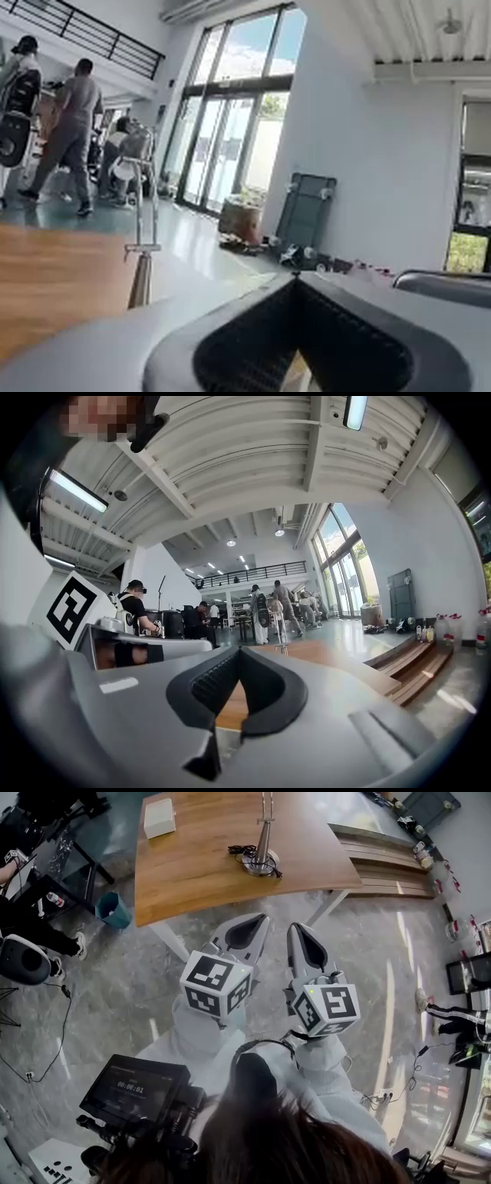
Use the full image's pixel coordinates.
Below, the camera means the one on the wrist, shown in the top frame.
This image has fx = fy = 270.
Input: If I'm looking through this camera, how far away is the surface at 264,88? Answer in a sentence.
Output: The surface at 264,88 lies at roughly 464 centimeters from the camera.
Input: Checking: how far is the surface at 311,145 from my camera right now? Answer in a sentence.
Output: In camera coordinates, the surface at 311,145 has a depth of 350 centimeters.
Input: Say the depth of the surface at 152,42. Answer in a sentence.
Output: Along the camera's viewing axis, the surface at 152,42 is 651 centimeters out.
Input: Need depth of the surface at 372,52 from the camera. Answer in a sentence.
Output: As far as I can tell, the surface at 372,52 is 264 centimeters from the camera.
